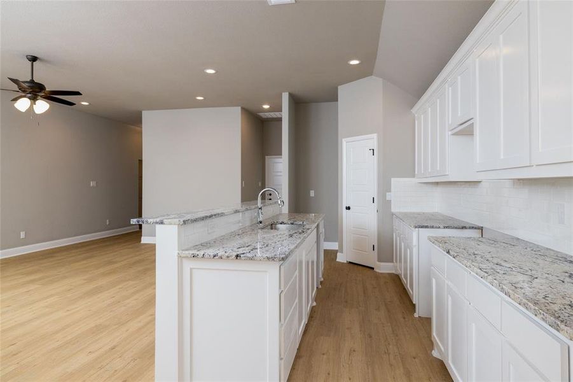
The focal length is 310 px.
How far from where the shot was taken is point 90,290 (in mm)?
3873

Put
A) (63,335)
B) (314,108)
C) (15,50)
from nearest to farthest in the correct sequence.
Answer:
(63,335) < (15,50) < (314,108)

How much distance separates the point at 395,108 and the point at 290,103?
1982 mm

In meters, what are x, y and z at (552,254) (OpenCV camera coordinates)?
(1.51, 0.36, 1.75)

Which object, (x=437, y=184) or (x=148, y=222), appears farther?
(x=437, y=184)

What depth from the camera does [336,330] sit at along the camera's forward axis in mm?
2807

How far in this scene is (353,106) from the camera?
5.08m

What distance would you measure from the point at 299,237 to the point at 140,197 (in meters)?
8.15

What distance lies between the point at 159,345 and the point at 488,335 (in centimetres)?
177

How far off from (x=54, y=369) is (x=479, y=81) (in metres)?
3.63

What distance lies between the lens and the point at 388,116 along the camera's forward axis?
15.5 ft

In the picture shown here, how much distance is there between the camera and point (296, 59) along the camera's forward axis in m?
4.19

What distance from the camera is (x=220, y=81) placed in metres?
5.08

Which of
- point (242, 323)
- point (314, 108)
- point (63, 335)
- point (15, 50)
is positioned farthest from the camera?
point (314, 108)

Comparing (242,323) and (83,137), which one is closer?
(242,323)

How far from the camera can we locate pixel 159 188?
6.99 meters

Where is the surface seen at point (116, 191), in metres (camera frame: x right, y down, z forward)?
(-4.48, 0.01, 8.16)

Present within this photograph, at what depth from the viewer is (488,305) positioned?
140 cm

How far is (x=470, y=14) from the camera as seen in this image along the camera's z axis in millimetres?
2520

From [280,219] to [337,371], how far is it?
68.3 inches

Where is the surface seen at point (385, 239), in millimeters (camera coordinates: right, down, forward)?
(1526, 739, 4758)

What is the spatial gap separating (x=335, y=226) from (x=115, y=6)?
16.4 feet

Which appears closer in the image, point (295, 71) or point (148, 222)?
point (148, 222)
